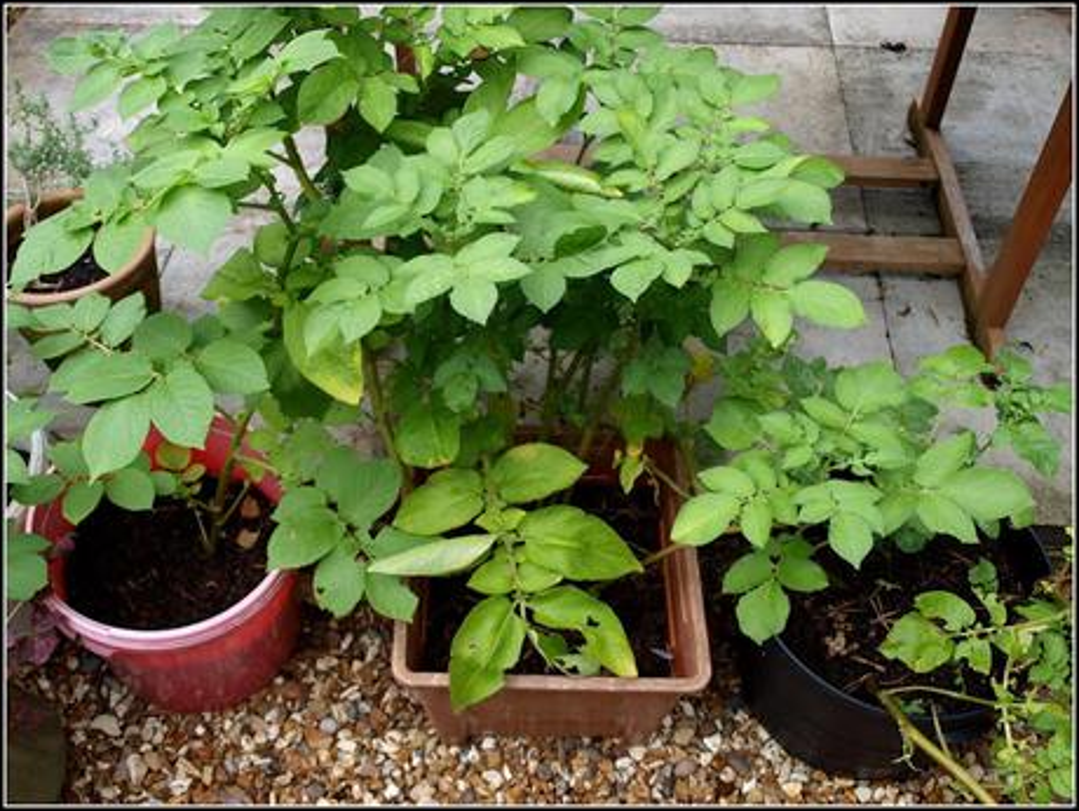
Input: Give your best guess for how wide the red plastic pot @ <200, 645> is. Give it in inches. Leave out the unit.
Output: 12.0
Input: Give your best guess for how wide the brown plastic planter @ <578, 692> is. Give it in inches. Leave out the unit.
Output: 12.0
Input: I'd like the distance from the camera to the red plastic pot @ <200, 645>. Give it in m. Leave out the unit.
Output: 1.630
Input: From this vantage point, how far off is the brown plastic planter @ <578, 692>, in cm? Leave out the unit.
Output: 157.9
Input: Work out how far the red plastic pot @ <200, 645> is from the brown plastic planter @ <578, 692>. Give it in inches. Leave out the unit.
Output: 15.4
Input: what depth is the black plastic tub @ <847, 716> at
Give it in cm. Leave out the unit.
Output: 160.8
